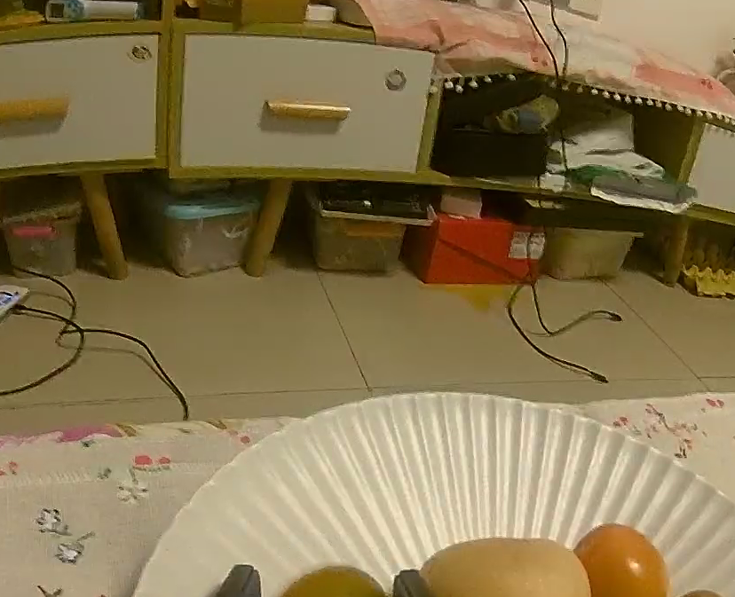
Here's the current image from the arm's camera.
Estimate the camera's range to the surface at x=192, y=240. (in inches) Close to 40.5 inches.
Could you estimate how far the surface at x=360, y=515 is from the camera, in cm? Roughly 19.6 centimeters from the viewpoint.
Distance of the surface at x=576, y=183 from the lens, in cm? Maybe 109.6 centimeters.
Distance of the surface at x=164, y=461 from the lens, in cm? Roughly 23.2 centimeters from the viewpoint.
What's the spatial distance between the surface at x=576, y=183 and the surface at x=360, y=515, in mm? Best guess: 1008 millimeters.
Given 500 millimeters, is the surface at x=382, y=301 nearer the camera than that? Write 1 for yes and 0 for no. 0
